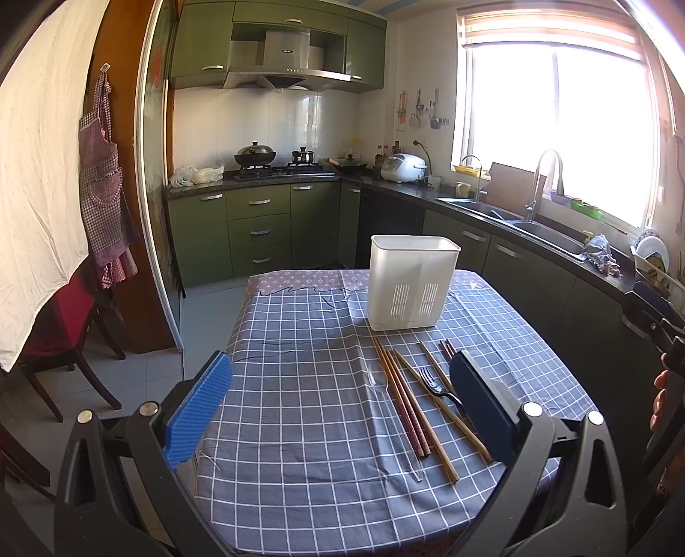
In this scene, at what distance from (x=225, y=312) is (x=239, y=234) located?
0.546m

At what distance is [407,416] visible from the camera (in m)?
0.298

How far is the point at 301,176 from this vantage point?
5.769 feet

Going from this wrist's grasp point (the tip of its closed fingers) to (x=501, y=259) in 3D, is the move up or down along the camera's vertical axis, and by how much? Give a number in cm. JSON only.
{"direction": "up", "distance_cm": 12.1}

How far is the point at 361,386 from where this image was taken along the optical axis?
34.6cm

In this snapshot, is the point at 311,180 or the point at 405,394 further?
the point at 311,180

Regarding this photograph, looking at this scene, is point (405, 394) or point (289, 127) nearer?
point (405, 394)

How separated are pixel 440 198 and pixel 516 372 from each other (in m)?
1.161

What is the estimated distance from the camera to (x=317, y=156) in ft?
7.371

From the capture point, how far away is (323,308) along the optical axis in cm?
51.4

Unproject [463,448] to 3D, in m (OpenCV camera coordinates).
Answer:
(0.151, 0.206, 0.250)

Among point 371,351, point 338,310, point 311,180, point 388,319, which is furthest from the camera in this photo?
point 311,180

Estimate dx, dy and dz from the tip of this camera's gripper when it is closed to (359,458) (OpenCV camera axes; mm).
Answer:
(22, 166, 118)

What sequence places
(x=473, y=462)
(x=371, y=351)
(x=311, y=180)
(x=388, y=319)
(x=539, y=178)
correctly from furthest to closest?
(x=311, y=180) → (x=539, y=178) → (x=388, y=319) → (x=371, y=351) → (x=473, y=462)

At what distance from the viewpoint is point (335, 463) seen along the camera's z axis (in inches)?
9.52

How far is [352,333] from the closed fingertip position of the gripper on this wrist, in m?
0.323

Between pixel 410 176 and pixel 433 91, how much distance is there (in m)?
0.753

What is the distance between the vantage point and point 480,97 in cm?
132.0

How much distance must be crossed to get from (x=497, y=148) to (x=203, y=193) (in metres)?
1.953

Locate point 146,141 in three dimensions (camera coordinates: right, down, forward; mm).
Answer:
(-978, -700, 916)

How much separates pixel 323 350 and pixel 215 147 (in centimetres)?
208.1

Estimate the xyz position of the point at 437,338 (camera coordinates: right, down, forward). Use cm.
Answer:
(17.4, 10.3, 44.3)

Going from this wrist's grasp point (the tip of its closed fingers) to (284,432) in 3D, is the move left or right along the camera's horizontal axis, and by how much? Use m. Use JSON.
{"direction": "left", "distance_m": 0.067}

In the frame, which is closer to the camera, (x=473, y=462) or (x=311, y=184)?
(x=473, y=462)

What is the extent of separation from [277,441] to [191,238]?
1.678 metres

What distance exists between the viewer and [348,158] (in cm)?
206.7

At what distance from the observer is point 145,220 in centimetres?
90.7
